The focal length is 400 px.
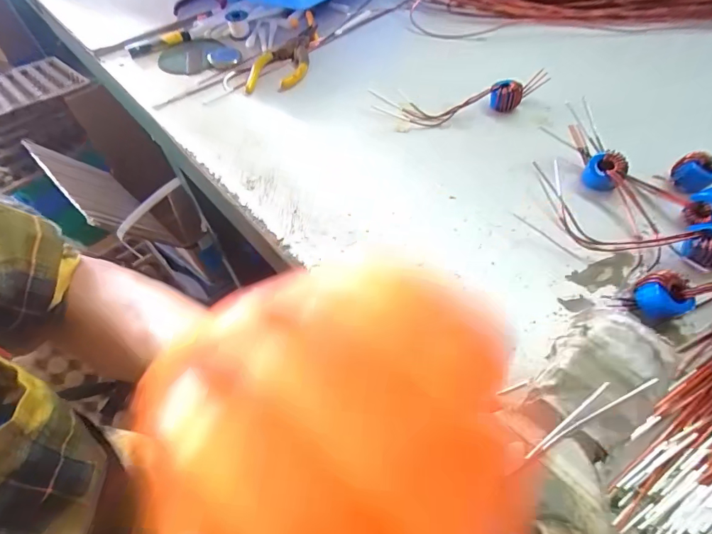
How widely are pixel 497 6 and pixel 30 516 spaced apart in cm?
67.4

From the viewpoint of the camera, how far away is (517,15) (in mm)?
508

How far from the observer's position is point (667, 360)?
159 millimetres

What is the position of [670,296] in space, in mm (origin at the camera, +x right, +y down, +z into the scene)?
(197, 18, 249)

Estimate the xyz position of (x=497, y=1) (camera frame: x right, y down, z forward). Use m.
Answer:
(0.184, -0.345, 0.518)

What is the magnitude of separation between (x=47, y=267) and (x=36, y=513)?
0.156 meters

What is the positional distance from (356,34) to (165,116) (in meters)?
0.268

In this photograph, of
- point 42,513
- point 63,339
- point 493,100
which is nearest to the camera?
point 42,513

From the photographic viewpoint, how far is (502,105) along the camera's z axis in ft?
1.307

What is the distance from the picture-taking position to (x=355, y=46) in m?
0.539

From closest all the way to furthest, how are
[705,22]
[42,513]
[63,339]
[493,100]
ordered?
[42,513] → [63,339] → [493,100] → [705,22]

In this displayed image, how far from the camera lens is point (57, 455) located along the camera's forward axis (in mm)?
250

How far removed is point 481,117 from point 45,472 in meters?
0.443

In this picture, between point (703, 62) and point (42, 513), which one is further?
point (703, 62)

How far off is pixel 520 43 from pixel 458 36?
3.06 inches

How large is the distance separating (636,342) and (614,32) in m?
0.513

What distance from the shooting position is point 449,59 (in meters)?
0.536

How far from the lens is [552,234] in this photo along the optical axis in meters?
0.304

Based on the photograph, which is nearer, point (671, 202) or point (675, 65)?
point (671, 202)

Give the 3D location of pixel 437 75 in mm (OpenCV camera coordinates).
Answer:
(116, -272, 565)

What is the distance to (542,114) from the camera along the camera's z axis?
0.408m

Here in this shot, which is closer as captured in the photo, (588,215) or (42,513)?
(42,513)

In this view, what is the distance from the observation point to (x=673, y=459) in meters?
0.207
